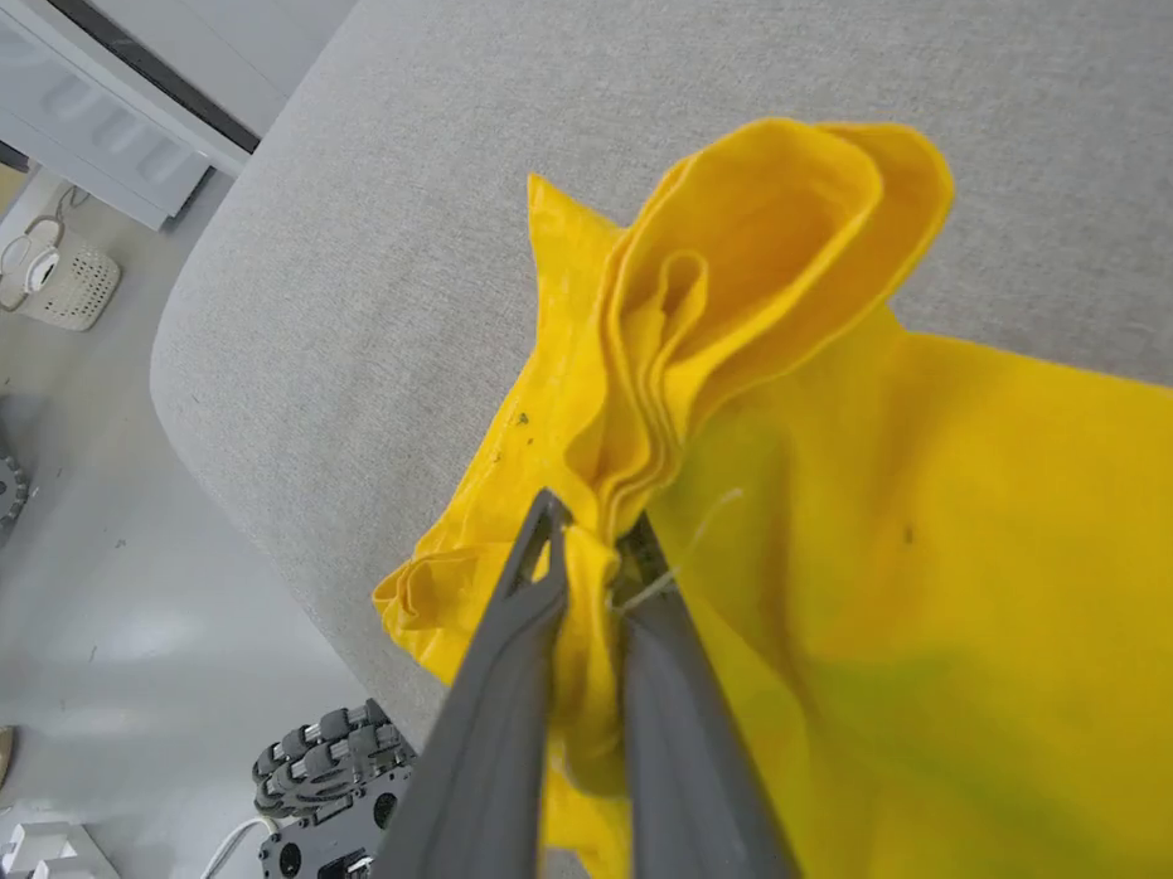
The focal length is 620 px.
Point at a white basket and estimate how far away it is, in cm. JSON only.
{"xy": [57, 282], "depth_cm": 127.2}
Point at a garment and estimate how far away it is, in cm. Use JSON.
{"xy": [936, 515], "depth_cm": 14.0}
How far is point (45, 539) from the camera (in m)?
1.149
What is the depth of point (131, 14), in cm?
78.3
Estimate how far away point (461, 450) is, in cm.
24.3
